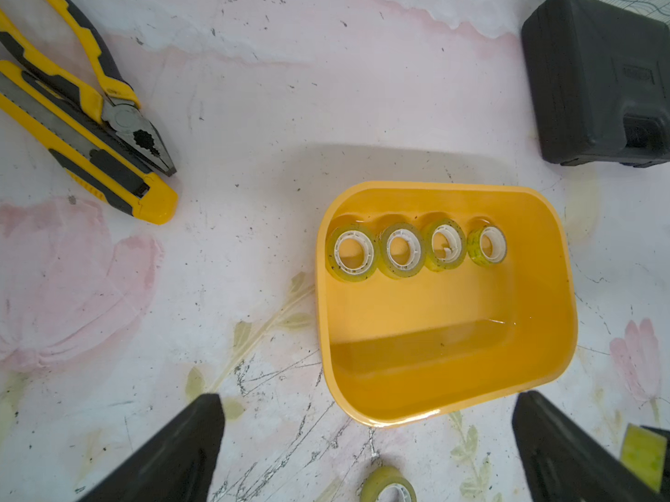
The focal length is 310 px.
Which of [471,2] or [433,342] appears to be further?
[471,2]

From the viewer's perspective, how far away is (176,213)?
0.836 feet

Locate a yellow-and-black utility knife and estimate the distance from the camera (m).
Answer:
[75,141], 0.230 m

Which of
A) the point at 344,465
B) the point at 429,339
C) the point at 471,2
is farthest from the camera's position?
the point at 471,2

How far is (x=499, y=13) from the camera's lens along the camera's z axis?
1.234 feet

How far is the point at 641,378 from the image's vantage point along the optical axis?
0.377m

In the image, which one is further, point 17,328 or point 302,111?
point 302,111

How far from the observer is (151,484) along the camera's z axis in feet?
0.236

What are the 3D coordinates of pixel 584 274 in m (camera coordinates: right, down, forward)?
(0.321, 0.028, 0.368)

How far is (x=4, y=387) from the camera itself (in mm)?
221

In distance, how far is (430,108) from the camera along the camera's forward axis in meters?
0.330

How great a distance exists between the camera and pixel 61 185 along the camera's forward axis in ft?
0.780

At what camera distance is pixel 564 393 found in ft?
1.114

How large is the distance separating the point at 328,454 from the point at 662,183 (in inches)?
24.11

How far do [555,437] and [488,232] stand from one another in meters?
0.270

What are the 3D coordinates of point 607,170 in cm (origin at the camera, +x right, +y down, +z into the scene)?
(39.4, -10.9, 40.3)

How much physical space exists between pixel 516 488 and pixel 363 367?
8.24 inches

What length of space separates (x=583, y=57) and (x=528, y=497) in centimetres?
45.6
